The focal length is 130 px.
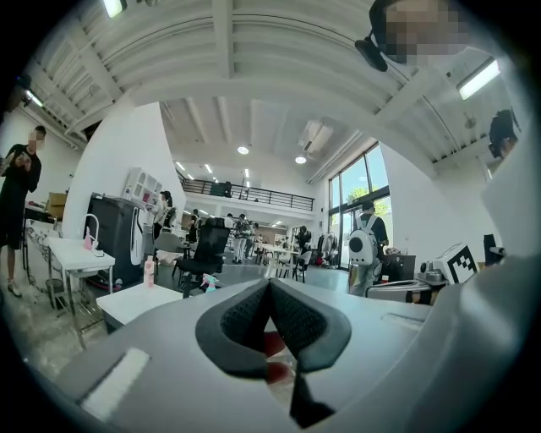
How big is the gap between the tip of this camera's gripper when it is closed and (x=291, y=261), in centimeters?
235.4

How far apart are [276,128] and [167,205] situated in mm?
5486

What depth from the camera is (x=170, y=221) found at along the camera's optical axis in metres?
2.217

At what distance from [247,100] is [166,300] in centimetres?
632.0

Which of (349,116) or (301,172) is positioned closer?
(349,116)

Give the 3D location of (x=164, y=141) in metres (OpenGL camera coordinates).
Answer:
(-2.762, 1.940, -2.492)

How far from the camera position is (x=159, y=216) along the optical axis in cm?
216.3

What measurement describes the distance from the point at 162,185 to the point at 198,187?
3754 mm

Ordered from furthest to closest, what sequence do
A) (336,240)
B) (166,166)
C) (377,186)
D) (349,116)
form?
(336,240) > (377,186) > (166,166) > (349,116)

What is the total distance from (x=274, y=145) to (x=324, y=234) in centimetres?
522.2

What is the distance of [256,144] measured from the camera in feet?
21.085

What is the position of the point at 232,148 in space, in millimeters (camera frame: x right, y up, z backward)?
(-2101, 3821, -6615)

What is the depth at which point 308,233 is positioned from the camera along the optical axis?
3303mm

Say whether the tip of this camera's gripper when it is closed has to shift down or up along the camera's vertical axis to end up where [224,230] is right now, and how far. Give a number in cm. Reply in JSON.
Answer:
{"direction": "down", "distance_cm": 17.9}

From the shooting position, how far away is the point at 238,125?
545.0 centimetres

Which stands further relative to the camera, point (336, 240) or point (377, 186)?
point (336, 240)

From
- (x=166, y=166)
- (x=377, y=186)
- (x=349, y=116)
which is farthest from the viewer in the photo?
(x=377, y=186)

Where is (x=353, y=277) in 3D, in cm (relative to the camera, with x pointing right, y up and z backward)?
(219.6, -163.6, -279.4)

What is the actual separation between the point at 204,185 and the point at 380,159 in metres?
7.764

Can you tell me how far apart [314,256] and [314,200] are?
10.438 feet

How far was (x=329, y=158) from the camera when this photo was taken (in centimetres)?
529.4

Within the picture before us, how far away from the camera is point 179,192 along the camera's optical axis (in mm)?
3868

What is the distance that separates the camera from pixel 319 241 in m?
5.564

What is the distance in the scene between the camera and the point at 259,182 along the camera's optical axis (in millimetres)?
7433

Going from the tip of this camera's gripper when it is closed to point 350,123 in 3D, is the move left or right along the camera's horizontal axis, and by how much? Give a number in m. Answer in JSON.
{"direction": "right", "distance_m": 0.952}

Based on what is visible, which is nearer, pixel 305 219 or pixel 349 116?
pixel 349 116

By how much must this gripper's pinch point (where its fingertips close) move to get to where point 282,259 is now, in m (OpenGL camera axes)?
(0.311, -1.032, -2.945)
